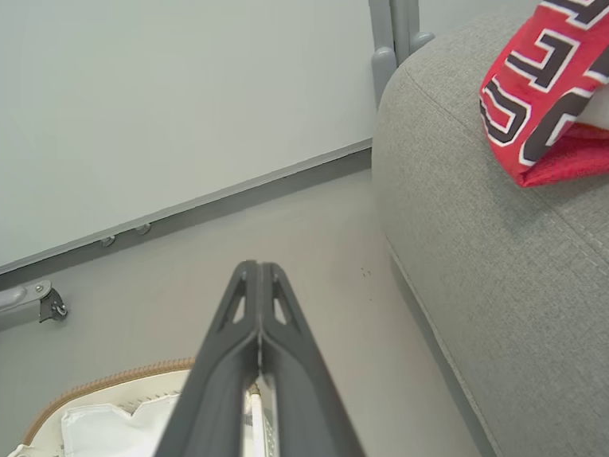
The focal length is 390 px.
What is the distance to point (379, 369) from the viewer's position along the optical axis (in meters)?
0.534

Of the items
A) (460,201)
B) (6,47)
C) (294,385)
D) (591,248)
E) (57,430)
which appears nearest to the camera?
(294,385)

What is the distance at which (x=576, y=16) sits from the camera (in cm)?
21.4

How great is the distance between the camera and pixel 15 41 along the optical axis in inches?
20.91

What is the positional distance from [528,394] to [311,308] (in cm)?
38.4

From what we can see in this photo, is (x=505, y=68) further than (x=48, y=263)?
No

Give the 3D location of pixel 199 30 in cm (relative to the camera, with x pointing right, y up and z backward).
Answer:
(-16.1, 30.4, -59.0)

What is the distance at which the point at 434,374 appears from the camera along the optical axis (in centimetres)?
51.7

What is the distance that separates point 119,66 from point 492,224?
1.898 ft

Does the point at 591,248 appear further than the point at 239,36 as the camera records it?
No

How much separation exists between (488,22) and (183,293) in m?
0.595

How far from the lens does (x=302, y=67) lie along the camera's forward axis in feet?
2.179

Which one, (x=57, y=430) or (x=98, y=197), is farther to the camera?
(x=98, y=197)

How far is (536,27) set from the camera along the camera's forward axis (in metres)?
0.232

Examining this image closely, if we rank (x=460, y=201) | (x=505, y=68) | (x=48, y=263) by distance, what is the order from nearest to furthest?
(x=505, y=68) → (x=460, y=201) → (x=48, y=263)

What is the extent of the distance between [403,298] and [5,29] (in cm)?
70.9

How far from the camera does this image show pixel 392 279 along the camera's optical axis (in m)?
0.634

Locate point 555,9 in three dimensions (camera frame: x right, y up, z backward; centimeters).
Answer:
(12.9, 11.3, -22.2)

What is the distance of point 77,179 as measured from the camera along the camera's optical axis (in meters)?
0.696

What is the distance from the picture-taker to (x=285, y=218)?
2.589 ft

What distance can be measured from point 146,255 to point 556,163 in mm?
759

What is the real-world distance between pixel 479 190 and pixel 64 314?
775 mm

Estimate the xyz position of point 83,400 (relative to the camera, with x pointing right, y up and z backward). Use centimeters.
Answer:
(-26.5, -20.8, -43.1)
